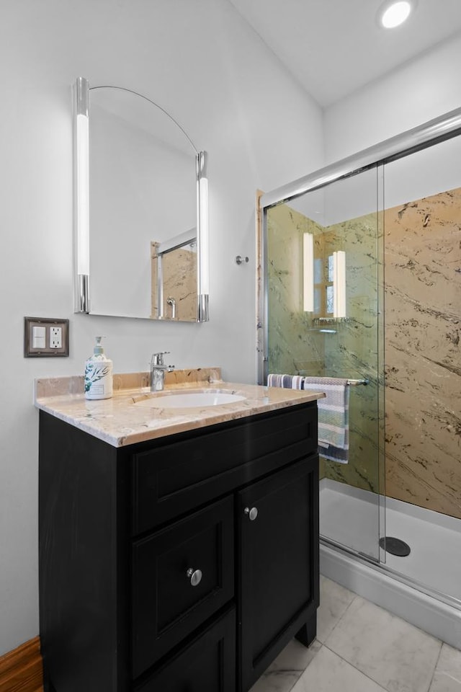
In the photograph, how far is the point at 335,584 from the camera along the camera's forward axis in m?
1.46

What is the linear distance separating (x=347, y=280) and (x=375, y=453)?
2.75 ft

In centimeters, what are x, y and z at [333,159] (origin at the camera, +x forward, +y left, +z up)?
(240, -73, 132)

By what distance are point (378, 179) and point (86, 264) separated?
4.22ft

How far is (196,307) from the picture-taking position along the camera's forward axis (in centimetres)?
150

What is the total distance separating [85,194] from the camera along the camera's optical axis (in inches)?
44.6

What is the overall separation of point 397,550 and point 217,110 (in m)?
2.24

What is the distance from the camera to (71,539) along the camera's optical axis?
2.74ft

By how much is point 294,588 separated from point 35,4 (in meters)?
2.01

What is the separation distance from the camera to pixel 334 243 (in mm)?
1737

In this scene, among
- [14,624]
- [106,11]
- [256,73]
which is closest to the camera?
[14,624]

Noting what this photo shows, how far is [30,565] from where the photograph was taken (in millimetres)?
1044

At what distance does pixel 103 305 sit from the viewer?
1.20 metres

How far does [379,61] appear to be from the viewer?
204 centimetres

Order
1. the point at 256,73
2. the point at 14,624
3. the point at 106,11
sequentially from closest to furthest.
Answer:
1. the point at 14,624
2. the point at 106,11
3. the point at 256,73

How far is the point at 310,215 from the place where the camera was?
1.80 metres

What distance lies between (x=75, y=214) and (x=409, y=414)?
201cm

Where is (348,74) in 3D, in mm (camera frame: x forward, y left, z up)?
(2146, -748, 1722)

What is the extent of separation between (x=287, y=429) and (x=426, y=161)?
189cm

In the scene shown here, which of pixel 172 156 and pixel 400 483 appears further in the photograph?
pixel 400 483

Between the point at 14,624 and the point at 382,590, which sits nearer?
the point at 14,624

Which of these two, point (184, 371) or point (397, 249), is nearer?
point (184, 371)

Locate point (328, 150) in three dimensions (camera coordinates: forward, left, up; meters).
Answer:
(2.43, -0.71, 1.41)
